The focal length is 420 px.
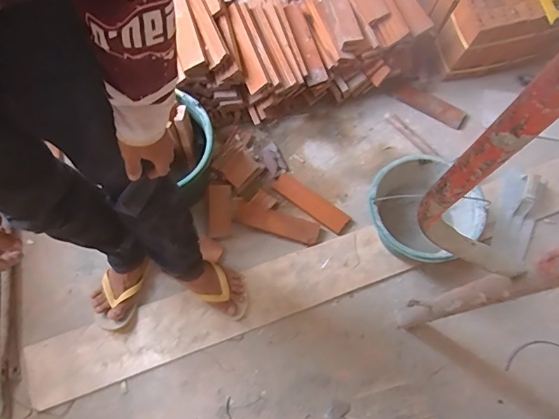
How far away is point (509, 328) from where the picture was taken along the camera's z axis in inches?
41.12

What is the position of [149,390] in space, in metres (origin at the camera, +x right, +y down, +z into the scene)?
(-0.314, 0.438, 1.000)

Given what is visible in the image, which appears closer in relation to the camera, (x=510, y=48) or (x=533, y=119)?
(x=533, y=119)

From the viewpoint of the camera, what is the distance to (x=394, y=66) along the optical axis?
126.0 cm

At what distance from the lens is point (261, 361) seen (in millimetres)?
1026

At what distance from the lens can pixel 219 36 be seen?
1086mm

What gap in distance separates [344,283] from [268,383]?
31.3 centimetres

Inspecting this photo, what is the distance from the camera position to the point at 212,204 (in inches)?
45.24

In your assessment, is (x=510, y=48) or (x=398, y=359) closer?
(x=398, y=359)

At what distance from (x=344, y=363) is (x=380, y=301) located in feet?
0.597

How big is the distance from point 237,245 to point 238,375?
0.329 meters

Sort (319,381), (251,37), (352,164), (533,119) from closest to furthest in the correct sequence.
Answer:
(533,119) < (319,381) < (251,37) < (352,164)

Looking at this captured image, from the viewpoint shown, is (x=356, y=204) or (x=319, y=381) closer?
(x=319, y=381)

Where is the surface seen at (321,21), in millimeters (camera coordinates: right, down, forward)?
(114, -516, 1173)

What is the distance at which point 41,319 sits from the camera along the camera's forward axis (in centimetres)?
105.0

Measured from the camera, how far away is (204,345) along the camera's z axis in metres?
1.040

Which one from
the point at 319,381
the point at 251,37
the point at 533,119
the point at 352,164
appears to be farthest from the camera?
the point at 352,164

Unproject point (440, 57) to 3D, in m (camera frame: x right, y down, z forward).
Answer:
(0.507, -0.481, 1.348)

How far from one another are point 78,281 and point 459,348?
0.992m

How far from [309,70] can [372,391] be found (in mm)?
848

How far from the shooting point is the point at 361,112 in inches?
52.72

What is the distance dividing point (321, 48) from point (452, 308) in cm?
78.4

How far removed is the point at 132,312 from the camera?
1.054 metres
